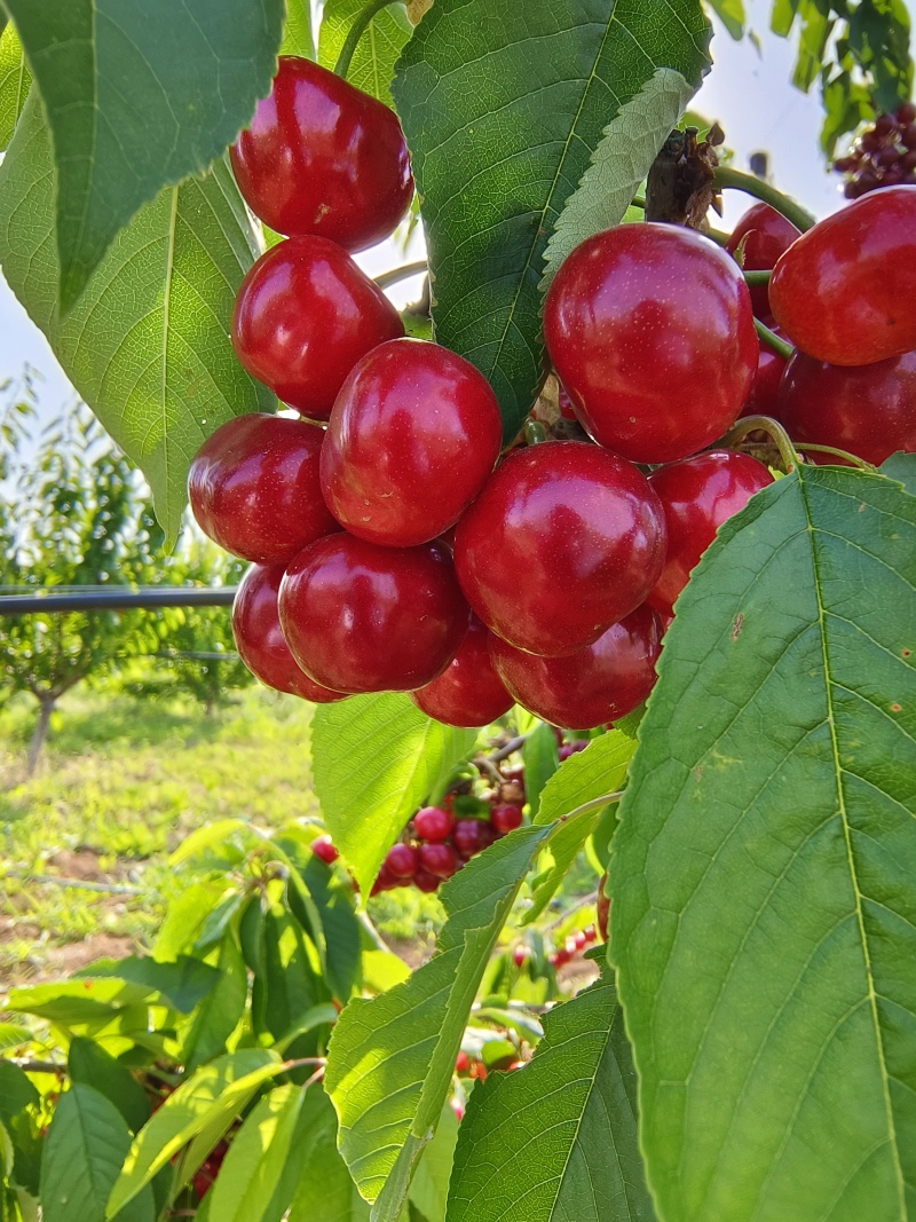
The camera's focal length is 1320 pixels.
Measured side to side, is the ripe cherry located at 652,339 larger than 1 cm? Yep.
Let me check the distance from the green leaf located at 420,1029 to the ripe cherry located at 652,339. Report lengths in cm. Leave out the unit. 11.3
Does the ripe cherry located at 652,339 or the green leaf located at 420,1029 sit farther from the camera? green leaf
